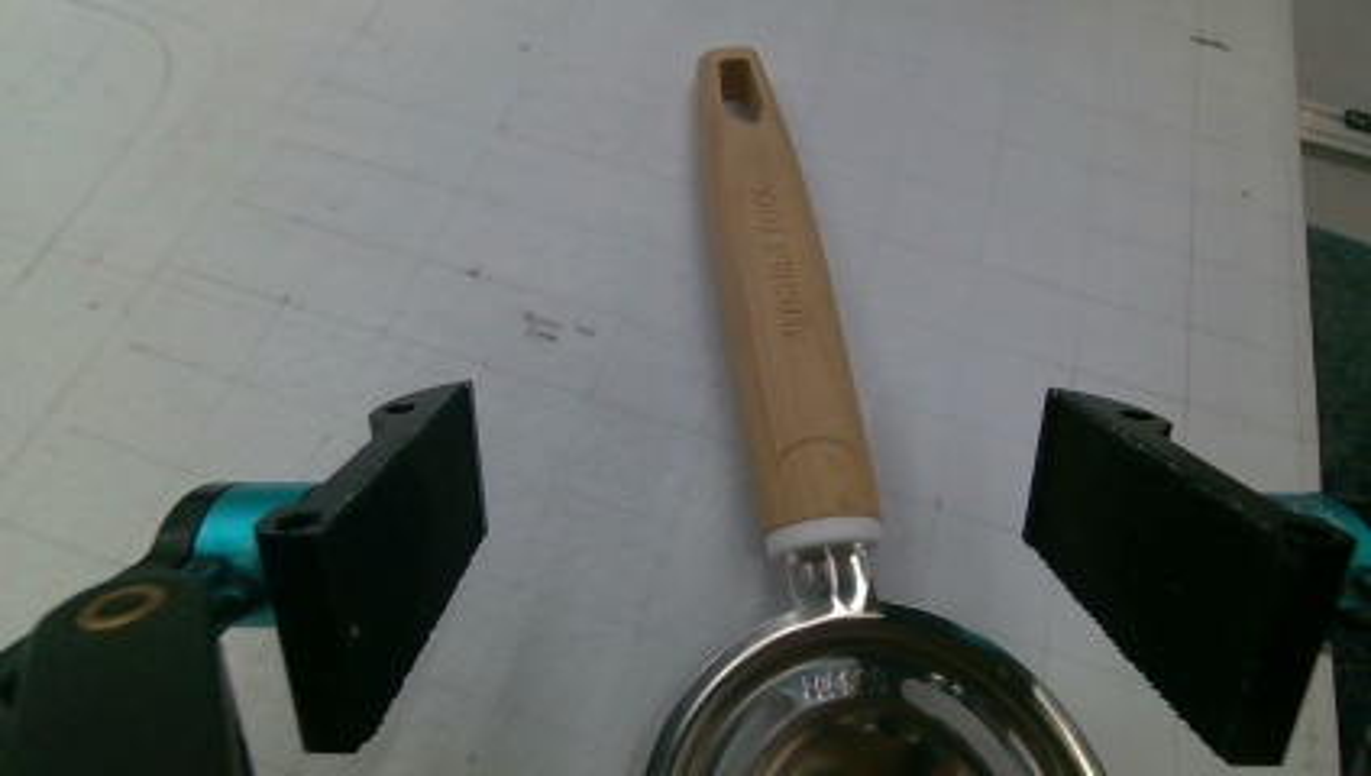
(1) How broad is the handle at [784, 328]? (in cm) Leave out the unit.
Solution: 2.2
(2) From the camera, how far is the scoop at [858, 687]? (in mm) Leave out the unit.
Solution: 117
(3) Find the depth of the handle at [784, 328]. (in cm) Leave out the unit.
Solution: 13.0
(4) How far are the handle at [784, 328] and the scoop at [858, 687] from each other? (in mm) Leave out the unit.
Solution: 63
